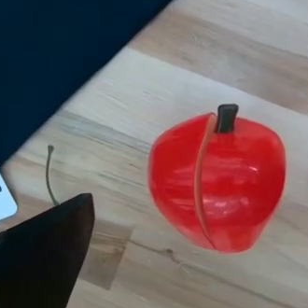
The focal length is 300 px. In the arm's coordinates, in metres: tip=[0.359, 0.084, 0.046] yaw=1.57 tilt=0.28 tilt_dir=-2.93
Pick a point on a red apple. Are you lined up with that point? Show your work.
Red apple: at (216, 186)
Going straight down, the gripper lands at: (203, 203)
Gap right in the picture ≈ 0.005 m
Gap up in the picture ≈ 0.007 m
Picture right, in the arm's axes = (cos(yaw), sin(yaw)) = (cos(1.57), sin(1.57)) = (0.001, 1.000)
Picture up, in the arm's axes = (-sin(yaw), cos(yaw)) = (-1.000, 0.001)
Move = gap right × picture right + gap up × picture up = 0.005 × (0.001, 1.000) + 0.007 × (-1.000, 0.001) = (-0.007, 0.005) m
Goal = tip + move = (0.359, 0.084) + (-0.007, 0.005) = (0.352, 0.089) m
Length of the move = √((-0.007)² + 0.005²) = 0.009 m
Lined up (within 0.02 m)? 0.009 < 0.02, so yes
